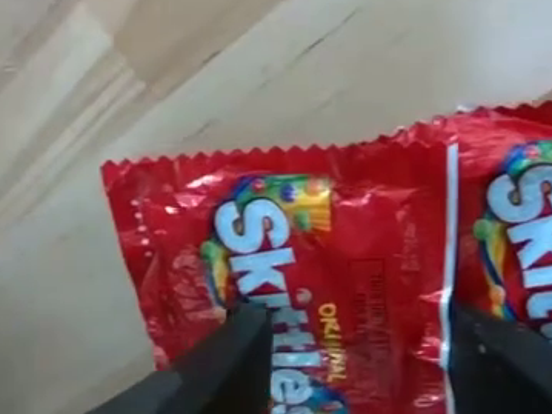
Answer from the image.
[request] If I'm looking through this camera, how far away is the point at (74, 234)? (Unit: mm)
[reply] About 119 millimetres.
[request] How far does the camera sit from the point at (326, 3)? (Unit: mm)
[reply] Somewhere near 93 millimetres.
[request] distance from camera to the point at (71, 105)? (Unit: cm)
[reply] Approximately 11.0 centimetres.
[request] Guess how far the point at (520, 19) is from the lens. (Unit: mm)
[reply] It's roughly 86 millimetres from the lens.
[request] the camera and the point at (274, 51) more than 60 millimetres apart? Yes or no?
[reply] yes
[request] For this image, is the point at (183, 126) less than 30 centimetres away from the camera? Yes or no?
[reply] yes
